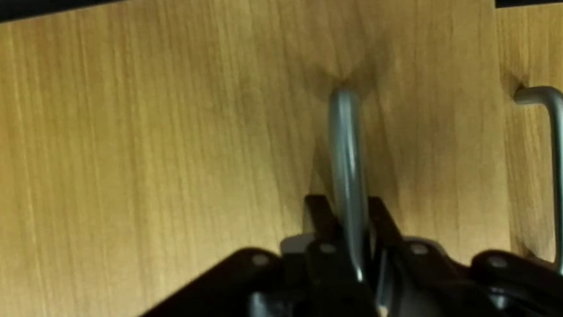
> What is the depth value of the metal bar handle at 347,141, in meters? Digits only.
0.158
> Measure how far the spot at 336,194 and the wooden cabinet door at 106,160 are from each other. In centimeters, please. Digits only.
10.2
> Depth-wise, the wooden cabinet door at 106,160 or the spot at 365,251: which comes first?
spot at 365,251
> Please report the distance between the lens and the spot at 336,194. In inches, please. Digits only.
6.3
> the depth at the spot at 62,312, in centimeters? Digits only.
21.0
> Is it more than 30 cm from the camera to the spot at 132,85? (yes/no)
No
